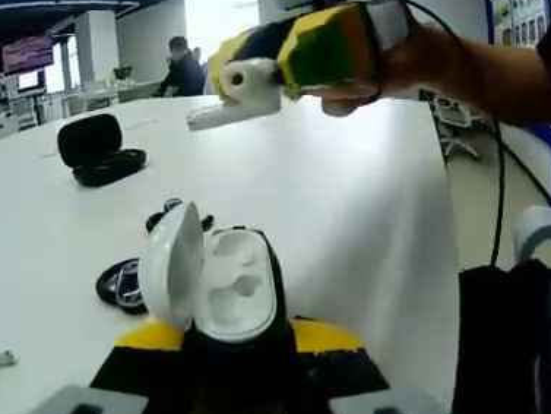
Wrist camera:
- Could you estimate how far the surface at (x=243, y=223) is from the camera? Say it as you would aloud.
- twenty-two centimetres
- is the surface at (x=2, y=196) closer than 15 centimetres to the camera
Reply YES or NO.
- NO
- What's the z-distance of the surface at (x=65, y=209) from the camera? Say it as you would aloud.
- twenty-four centimetres
